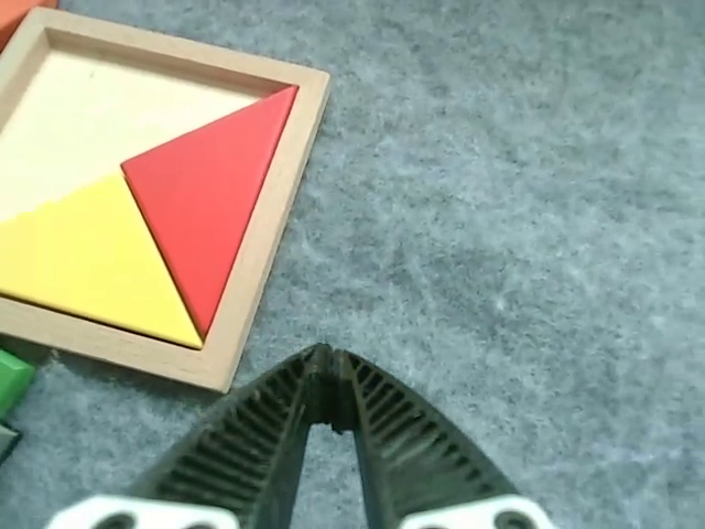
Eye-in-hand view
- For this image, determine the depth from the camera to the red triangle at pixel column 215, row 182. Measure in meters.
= 0.166
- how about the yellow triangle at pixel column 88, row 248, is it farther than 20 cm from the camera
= No
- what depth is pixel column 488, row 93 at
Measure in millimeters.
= 196
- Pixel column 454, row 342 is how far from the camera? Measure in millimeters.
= 159
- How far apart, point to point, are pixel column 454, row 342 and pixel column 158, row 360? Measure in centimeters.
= 9.0
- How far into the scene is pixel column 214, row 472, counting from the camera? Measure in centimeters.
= 8.4
